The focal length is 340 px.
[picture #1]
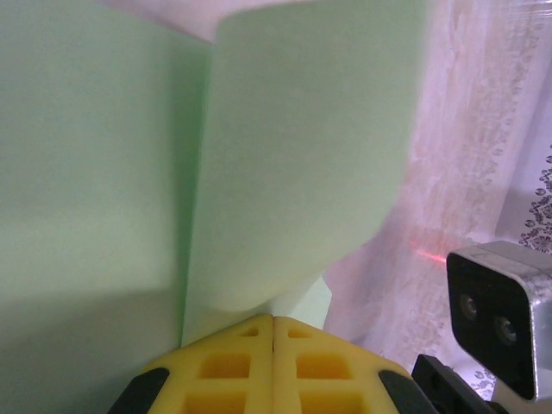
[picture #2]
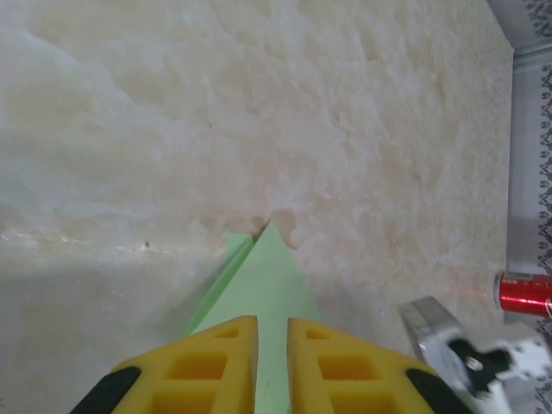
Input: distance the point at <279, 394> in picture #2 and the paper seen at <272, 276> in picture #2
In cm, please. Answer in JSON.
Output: {"result_cm": 8.0}
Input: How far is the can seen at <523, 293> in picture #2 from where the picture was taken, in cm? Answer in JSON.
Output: {"result_cm": 53.0}
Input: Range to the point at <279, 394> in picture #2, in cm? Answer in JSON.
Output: {"result_cm": 22.5}
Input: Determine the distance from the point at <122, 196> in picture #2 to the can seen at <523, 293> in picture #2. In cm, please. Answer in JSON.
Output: {"result_cm": 61.5}
